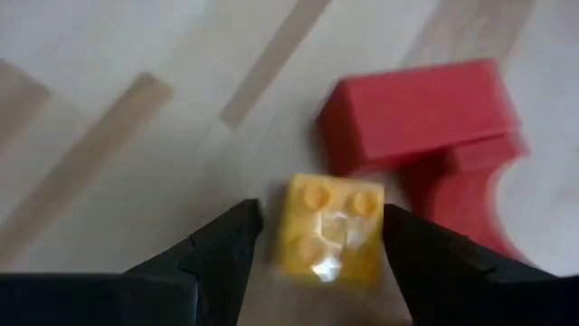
**If a tool sweeps the yellow block at (x=331, y=225) rightward in the camera image, does the yellow block at (x=331, y=225) get closer to the red block at (x=418, y=112)?
Options: yes | no**
yes

**If the photo is flipped horizontally, on which side of the red block at (x=418, y=112) would the yellow block at (x=331, y=225) appear: right or left?
Options: right | left**
right

